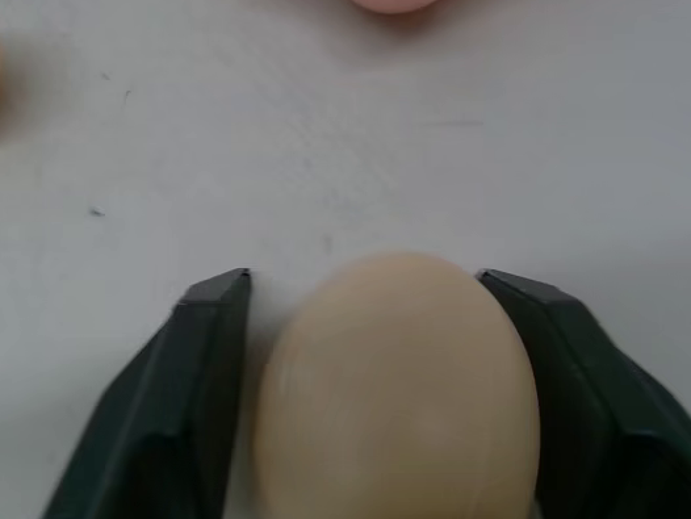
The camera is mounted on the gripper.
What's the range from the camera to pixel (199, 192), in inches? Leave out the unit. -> 4.1
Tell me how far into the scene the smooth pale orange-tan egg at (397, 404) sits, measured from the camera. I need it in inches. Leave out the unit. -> 2.7
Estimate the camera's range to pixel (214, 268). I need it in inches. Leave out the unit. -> 3.9
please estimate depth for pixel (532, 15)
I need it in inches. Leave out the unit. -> 5.1
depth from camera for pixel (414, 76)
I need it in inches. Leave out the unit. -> 4.7
